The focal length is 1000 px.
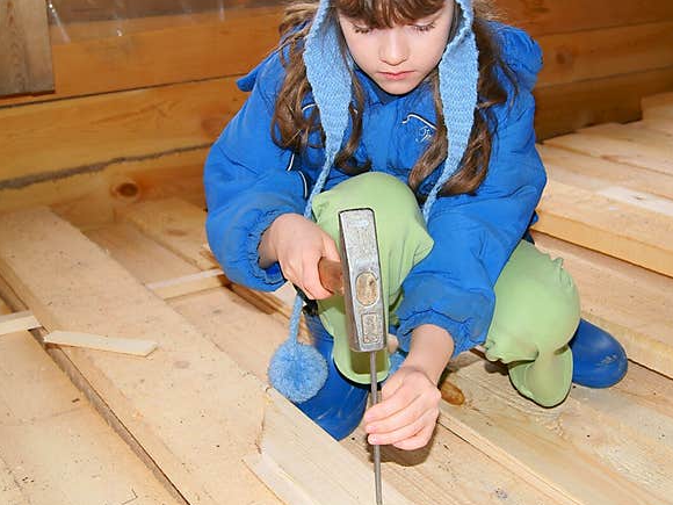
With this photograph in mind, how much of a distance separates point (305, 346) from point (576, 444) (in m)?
0.48

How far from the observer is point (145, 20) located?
2698mm

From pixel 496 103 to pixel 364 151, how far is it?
244 mm

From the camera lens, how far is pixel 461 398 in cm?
181

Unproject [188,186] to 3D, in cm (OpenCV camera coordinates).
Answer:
(-42, -19, 290)

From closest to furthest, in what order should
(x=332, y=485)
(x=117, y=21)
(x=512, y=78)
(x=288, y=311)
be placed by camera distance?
(x=332, y=485) → (x=512, y=78) → (x=288, y=311) → (x=117, y=21)

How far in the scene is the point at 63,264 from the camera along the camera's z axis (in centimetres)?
235

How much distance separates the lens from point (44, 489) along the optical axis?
1.56 meters

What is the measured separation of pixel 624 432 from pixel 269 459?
0.61 m

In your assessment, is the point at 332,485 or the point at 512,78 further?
the point at 512,78

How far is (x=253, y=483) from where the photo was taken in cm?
150

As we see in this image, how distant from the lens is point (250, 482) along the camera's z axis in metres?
1.50

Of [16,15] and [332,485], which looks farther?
[16,15]

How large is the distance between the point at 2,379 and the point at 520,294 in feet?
3.28

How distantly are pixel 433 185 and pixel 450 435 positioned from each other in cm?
43

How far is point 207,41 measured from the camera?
2787 millimetres

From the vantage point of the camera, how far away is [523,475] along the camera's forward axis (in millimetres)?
1553

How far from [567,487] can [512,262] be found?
1.28ft

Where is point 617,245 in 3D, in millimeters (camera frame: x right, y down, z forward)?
(665, -17, 2337)

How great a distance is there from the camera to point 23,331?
213 centimetres

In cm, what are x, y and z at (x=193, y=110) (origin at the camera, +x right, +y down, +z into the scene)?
(-40, -40, 282)

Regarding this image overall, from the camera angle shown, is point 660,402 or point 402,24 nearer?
point 402,24

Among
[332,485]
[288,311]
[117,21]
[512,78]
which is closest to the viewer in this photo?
[332,485]
